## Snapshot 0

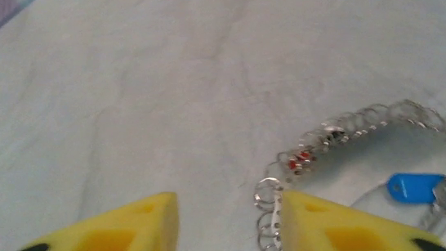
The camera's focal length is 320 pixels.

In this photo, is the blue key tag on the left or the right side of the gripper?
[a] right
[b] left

a

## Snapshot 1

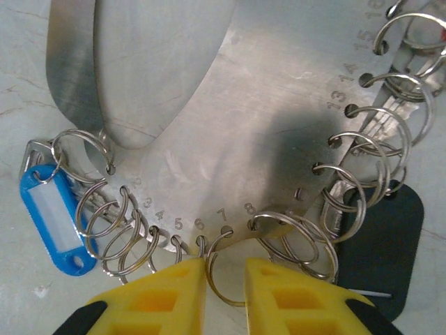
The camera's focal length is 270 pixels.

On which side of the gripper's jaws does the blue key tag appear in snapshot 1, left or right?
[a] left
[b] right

a

